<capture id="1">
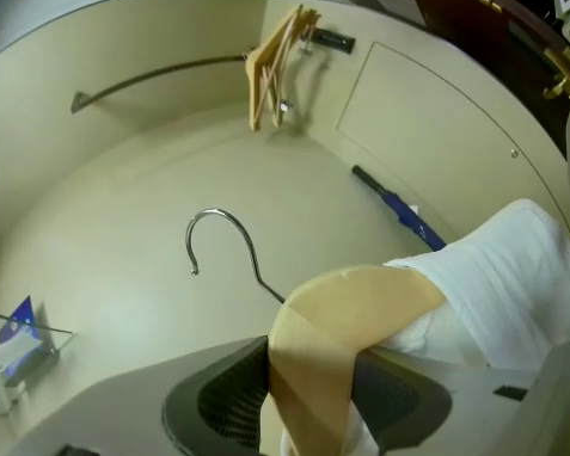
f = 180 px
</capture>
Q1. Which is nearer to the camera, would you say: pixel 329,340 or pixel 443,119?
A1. pixel 329,340

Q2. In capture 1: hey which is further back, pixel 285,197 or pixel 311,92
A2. pixel 311,92

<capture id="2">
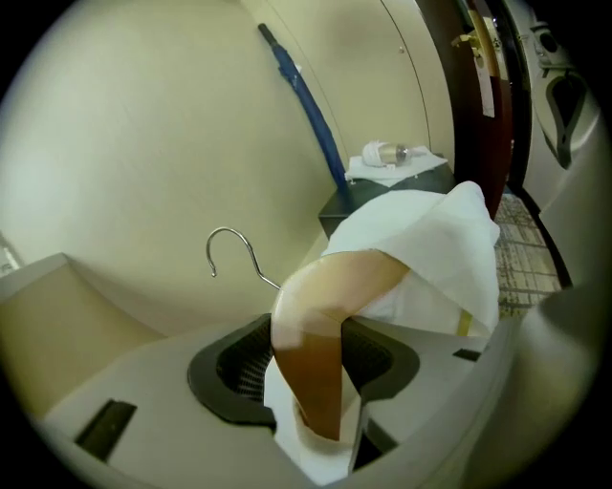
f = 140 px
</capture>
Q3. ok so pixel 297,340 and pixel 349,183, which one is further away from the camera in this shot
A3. pixel 349,183

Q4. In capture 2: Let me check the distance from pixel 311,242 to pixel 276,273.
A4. around 7.6 inches

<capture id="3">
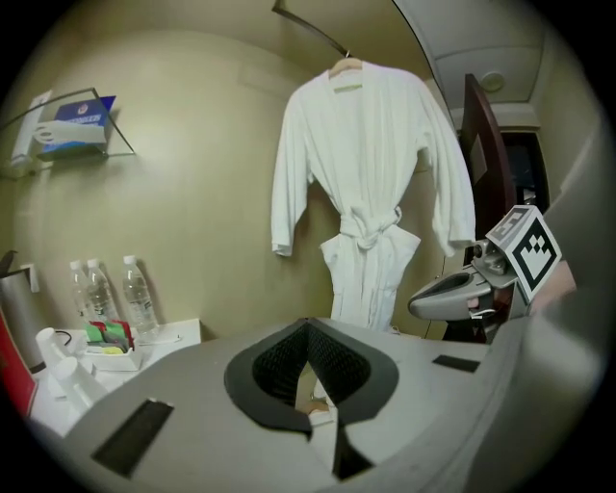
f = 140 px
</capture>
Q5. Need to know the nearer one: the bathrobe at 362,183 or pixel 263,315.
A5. the bathrobe at 362,183

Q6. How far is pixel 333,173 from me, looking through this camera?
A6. around 14.5 inches

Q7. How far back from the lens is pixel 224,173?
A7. around 14.9 inches

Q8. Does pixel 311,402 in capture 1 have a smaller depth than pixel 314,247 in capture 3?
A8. yep

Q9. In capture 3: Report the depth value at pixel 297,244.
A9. around 22.5 inches

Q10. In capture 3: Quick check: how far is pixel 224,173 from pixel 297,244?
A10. around 14.0 inches

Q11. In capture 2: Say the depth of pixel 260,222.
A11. around 16.6 inches

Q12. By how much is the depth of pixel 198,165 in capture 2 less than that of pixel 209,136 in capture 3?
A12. 2.3 inches

